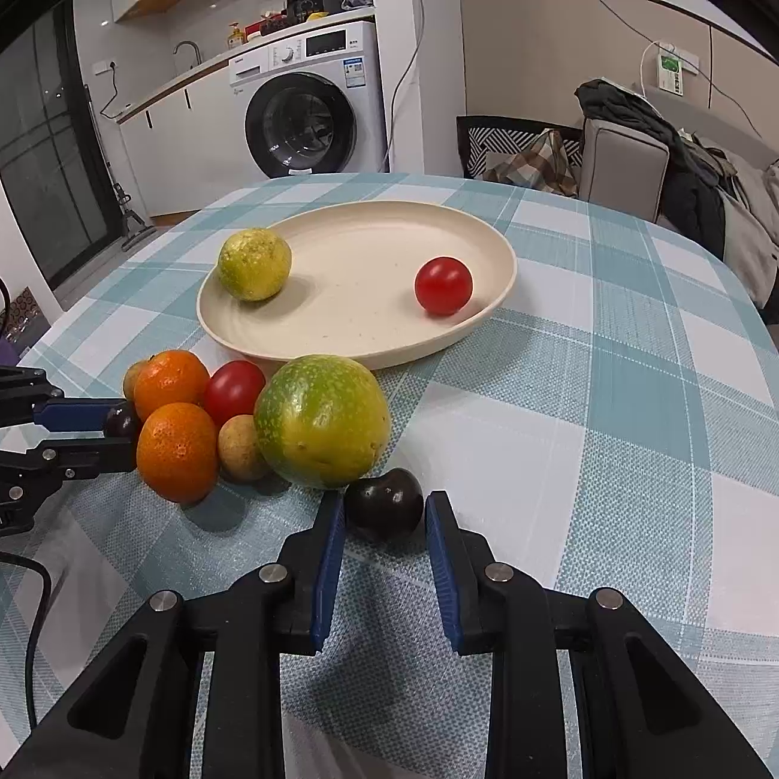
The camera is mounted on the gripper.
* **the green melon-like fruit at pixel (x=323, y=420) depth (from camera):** 10.6 cm.
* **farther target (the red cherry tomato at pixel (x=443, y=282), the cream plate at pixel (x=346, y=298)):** The cream plate.
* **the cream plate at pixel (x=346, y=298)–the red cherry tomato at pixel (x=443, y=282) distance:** 6.6 cm.
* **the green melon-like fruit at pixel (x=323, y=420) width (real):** 4.4 cm.
